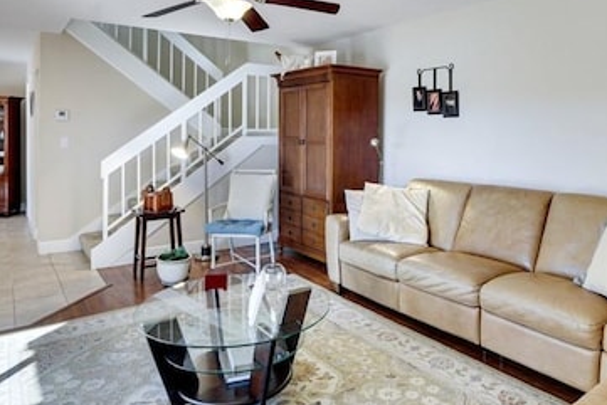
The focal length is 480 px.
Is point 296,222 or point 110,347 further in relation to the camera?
point 296,222

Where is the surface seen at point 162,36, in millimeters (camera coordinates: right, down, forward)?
(-1842, -2231, 6433)

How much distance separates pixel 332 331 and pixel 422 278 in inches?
26.8

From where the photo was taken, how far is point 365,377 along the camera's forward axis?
2626 millimetres

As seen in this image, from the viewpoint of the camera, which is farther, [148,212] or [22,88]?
[22,88]

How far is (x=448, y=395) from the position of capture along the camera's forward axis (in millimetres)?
2414

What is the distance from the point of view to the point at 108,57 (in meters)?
5.52

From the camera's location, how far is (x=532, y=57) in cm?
327

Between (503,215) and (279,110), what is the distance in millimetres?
2786

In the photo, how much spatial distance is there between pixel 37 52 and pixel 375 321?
4679mm

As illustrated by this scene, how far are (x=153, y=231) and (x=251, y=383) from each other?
307 centimetres

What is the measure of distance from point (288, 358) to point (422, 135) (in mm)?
2536

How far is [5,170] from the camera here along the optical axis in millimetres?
7780

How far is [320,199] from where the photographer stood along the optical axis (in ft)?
15.0

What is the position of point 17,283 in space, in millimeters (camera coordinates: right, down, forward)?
(-2366, 643, 4501)

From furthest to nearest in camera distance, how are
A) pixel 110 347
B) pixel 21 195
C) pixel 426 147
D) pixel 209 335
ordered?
pixel 21 195 > pixel 426 147 > pixel 110 347 > pixel 209 335

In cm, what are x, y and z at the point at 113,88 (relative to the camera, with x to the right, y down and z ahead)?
(-212, -133, 565)

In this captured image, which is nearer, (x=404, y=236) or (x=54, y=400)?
(x=54, y=400)

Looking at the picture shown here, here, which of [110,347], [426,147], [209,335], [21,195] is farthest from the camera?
[21,195]

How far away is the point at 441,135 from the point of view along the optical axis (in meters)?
4.09

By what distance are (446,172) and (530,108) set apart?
3.15 ft

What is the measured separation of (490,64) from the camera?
3572mm

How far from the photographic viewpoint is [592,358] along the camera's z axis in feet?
7.28
